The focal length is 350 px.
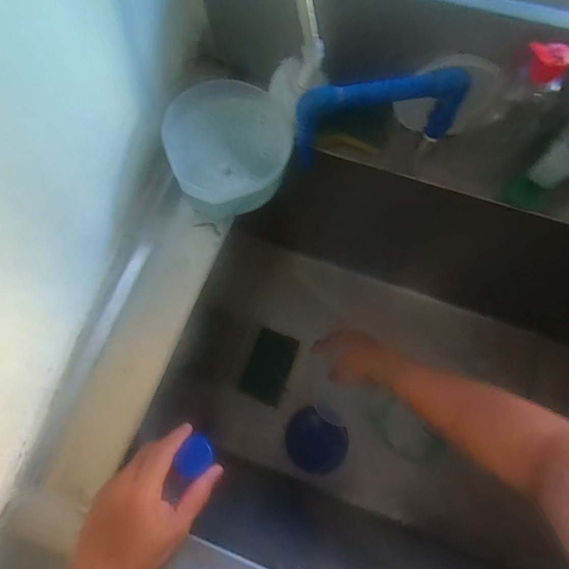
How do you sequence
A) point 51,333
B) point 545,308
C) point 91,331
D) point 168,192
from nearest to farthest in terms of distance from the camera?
point 51,333 → point 91,331 → point 168,192 → point 545,308

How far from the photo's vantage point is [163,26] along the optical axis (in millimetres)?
397

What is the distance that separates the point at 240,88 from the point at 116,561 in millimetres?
488

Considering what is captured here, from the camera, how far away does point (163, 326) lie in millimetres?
407

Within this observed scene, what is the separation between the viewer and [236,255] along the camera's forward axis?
0.800m

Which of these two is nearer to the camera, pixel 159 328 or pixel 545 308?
pixel 159 328

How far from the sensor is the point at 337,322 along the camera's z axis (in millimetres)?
809

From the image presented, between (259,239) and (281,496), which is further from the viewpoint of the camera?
(259,239)

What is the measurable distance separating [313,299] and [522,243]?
1.418 ft

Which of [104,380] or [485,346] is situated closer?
[104,380]

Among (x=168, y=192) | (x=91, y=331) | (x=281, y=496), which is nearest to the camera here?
(x=91, y=331)

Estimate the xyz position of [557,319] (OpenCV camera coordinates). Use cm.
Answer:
(53.7, 6.9, 69.2)

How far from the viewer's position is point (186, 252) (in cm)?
46.1

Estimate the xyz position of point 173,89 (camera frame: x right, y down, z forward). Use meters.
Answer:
(-0.137, -0.241, 0.435)

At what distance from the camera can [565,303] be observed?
2.163 ft

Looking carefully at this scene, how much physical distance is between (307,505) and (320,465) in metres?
0.080

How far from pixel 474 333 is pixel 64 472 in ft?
2.482

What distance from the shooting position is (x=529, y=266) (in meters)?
0.693

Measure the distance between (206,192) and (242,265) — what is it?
42.1 centimetres

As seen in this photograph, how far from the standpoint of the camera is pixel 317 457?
0.674 meters

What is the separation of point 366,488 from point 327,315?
0.365 meters

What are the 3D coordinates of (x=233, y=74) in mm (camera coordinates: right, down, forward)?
(-72, -297, 497)

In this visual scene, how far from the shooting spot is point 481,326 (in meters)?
0.760
